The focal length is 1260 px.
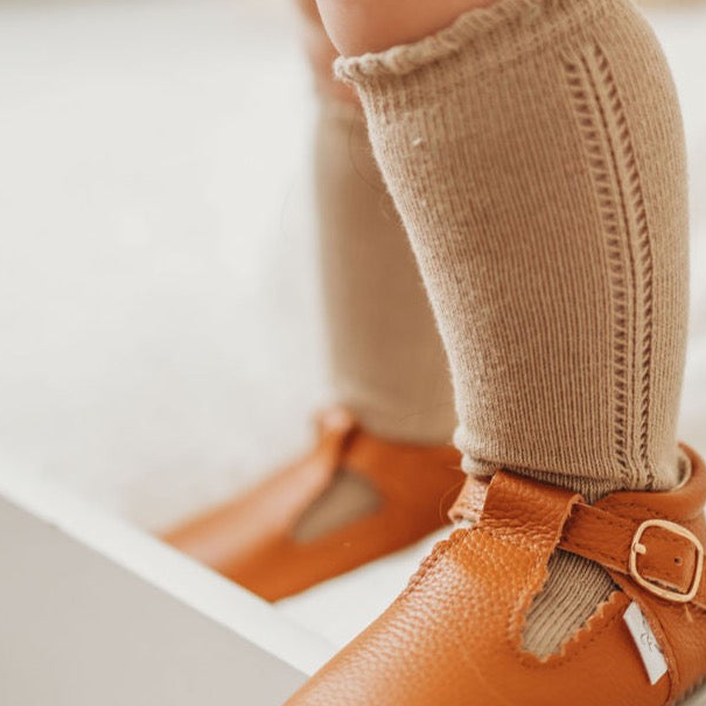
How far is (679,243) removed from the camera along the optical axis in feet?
1.48

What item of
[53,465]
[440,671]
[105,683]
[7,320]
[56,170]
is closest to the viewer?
[440,671]

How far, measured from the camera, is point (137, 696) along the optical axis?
586 millimetres

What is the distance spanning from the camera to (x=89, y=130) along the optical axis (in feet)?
4.11

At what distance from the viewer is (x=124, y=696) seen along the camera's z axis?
60 centimetres

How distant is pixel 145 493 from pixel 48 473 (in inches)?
2.2

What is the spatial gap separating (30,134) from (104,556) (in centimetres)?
74

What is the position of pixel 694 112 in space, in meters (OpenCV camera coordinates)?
(0.29, -0.20, 1.03)

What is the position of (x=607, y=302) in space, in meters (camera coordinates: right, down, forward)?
(0.09, -0.02, 0.43)

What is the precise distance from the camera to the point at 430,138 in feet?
1.35

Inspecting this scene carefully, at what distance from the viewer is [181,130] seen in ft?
4.10

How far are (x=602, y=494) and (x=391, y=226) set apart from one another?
24cm

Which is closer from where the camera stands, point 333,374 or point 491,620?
point 491,620

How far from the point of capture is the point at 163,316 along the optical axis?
0.90m

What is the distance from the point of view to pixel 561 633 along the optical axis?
44cm

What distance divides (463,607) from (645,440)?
0.09m

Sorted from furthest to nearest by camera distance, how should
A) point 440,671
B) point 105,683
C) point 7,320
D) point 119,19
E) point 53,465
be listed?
1. point 119,19
2. point 7,320
3. point 53,465
4. point 105,683
5. point 440,671

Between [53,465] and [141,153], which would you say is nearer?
[53,465]

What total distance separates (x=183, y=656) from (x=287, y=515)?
134 millimetres

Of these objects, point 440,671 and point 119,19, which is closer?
point 440,671

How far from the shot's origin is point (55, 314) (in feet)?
2.95

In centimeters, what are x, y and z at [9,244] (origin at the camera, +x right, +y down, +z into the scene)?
(-27, -9, 102)

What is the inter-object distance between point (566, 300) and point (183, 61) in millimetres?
1136
